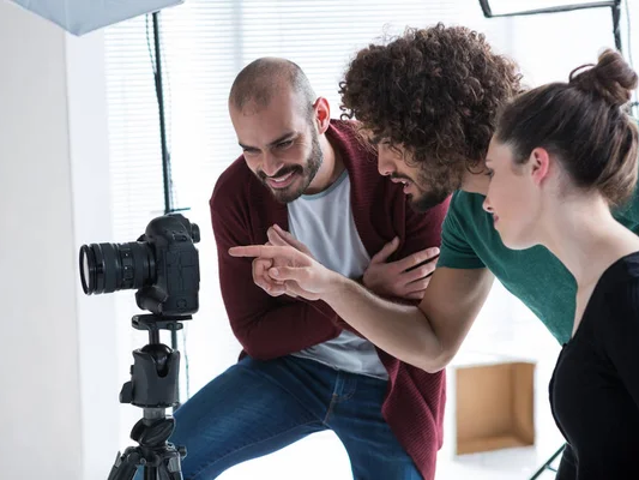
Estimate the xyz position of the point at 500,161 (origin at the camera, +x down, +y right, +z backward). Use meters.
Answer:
(-0.11, 0.26, -1.35)

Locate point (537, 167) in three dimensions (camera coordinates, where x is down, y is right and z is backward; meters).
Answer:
(-0.10, 0.30, -1.28)

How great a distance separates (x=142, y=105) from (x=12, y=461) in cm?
119

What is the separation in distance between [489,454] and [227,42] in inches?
64.6

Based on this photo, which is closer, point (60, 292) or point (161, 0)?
point (161, 0)

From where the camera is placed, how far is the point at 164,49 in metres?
3.09

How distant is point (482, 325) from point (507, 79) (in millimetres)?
1888

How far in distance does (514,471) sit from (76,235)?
155 cm

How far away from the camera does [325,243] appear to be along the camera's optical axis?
79.4 inches

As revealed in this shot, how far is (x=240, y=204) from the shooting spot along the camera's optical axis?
2.03 m

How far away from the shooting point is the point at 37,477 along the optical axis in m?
2.84

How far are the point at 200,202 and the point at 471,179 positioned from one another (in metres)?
1.64

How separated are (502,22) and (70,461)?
83.9 inches

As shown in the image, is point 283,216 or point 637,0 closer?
point 283,216

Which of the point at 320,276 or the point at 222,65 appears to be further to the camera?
the point at 222,65

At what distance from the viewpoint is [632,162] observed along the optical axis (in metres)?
1.32

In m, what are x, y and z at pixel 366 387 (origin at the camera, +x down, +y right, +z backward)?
(0.32, 0.10, -2.02)

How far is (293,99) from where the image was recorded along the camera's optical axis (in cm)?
194

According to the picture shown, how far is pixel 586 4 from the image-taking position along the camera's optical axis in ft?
7.82

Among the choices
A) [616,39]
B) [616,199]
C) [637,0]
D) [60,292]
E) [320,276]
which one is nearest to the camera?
[616,199]

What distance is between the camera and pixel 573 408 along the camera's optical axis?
3.95 ft

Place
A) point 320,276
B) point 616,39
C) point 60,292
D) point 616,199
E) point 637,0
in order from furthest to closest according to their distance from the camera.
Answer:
point 637,0 > point 60,292 > point 616,39 > point 320,276 > point 616,199

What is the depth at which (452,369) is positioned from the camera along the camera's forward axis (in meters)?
3.21
